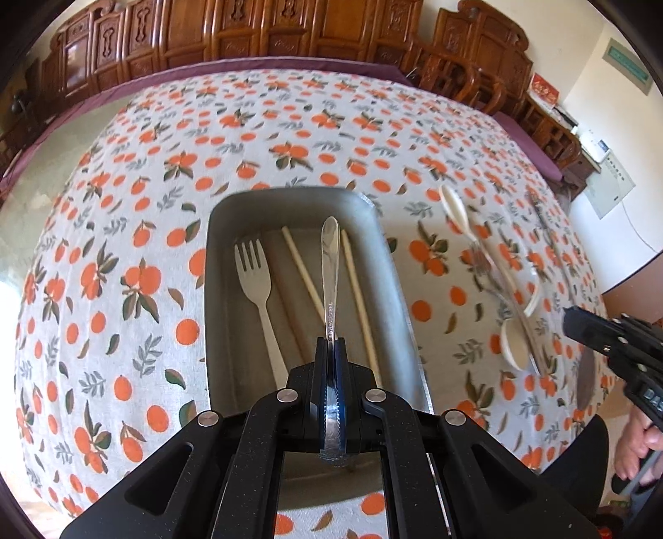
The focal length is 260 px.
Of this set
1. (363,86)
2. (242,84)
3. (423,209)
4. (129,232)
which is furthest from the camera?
(363,86)

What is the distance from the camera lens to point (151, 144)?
0.26m

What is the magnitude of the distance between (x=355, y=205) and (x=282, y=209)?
0.06m

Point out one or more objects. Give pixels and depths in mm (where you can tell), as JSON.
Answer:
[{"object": "tray", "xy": [224, 290], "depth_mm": 186}, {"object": "steel handle", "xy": [330, 265]}, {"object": "fork", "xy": [257, 286], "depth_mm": 194}]

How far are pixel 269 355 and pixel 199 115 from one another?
1.255 feet

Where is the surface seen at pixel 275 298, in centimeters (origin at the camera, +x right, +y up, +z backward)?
(-4.4, -1.3, -19.8)

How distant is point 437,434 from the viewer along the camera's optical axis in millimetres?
65

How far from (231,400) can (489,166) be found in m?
0.52

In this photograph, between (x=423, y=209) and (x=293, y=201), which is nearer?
(x=293, y=201)

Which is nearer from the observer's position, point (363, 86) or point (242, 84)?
point (242, 84)

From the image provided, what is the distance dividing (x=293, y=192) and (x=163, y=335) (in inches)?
6.11

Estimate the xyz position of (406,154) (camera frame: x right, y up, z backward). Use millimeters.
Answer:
(109, 183, -324)

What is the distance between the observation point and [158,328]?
170mm

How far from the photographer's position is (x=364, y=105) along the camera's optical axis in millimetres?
380

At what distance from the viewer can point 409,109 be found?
413mm

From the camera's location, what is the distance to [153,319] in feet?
0.57

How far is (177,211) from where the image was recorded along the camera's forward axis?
0.22 m

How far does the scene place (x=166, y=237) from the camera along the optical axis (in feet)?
0.68
